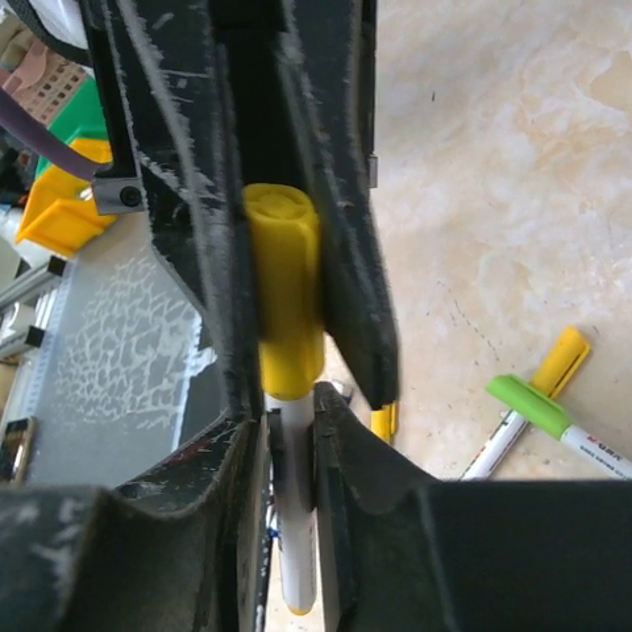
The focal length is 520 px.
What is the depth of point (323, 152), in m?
0.081
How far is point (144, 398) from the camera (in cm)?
51.2
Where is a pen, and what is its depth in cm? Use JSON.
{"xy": [572, 348], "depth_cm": 24.9}
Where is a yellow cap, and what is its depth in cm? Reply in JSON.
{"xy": [282, 216], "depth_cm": 8.2}
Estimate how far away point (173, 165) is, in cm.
12.2
